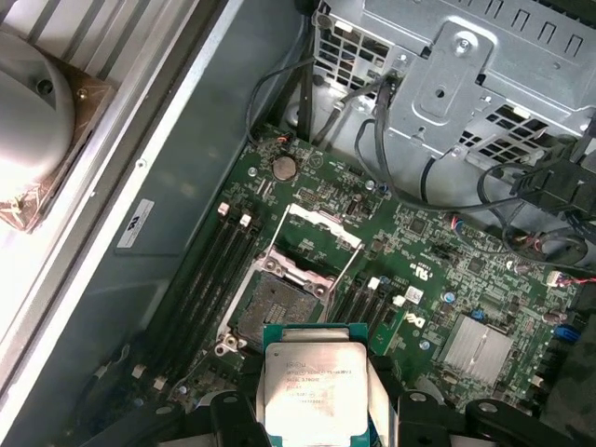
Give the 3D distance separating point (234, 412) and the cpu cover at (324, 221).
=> Taking depth into account, point (234, 412) and the cpu cover at (324, 221) are 224 mm apart.
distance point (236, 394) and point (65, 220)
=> The estimated distance from point (65, 220) to point (236, 394) is 305 mm.
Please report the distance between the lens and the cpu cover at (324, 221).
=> The camera sees the cpu cover at (324, 221) at a depth of 314 mm.
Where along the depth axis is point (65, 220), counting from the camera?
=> The estimated depth of point (65, 220) from the camera is 341 mm.
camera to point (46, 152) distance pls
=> The z-distance from the camera to point (46, 152) is 319 mm.
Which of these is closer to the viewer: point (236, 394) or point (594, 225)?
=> Between point (236, 394) and point (594, 225), the one that comes first in depth is point (236, 394).
